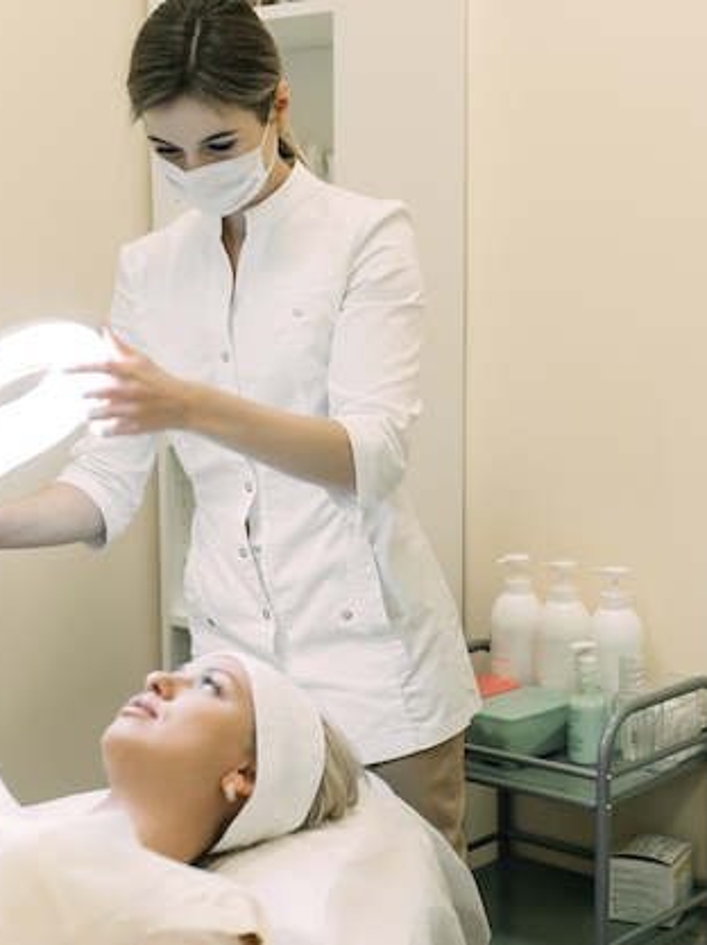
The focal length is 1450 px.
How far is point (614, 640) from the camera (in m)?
2.52
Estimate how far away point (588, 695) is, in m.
2.42
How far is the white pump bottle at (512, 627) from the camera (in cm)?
264.5
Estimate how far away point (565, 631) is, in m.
2.58
